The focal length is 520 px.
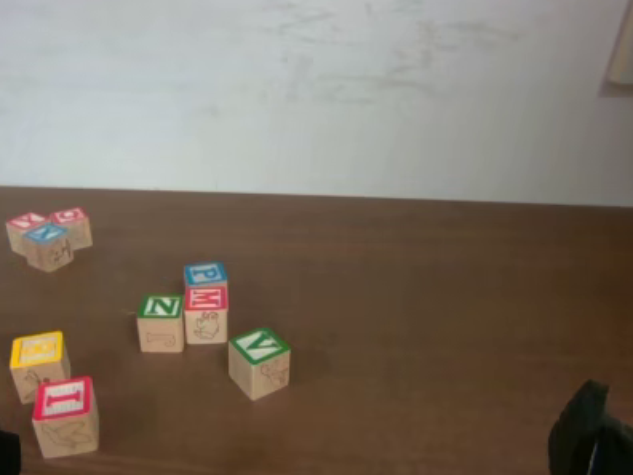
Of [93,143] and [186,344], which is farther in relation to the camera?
[93,143]

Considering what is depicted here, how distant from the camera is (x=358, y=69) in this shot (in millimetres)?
567

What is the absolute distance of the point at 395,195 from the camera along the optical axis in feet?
2.084

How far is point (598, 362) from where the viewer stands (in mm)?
392

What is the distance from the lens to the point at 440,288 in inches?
18.27

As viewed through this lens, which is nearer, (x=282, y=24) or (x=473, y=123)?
(x=282, y=24)

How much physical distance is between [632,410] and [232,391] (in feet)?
0.845

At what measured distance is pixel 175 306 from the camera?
1.182 feet

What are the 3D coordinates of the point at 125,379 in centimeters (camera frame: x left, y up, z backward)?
(12.9, -9.6, -33.4)

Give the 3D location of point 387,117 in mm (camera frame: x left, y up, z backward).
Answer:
(-77, 132, -592)

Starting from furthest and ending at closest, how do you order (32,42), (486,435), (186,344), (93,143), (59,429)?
(93,143), (32,42), (186,344), (486,435), (59,429)

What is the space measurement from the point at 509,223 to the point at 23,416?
1.647 ft

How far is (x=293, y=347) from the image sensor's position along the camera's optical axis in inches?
14.86

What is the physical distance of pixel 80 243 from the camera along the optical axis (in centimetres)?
47.6

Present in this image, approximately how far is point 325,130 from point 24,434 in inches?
16.92

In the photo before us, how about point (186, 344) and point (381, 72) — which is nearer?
point (186, 344)

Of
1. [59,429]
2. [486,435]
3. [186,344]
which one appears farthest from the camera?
[186,344]

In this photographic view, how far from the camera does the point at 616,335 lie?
16.67 inches

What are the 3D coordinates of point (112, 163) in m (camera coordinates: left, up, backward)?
(0.244, 0.088, -0.599)

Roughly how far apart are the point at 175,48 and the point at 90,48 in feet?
0.302

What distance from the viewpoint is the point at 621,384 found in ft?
1.223

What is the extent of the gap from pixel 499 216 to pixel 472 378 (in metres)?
0.286

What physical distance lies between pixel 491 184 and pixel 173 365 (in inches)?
17.34
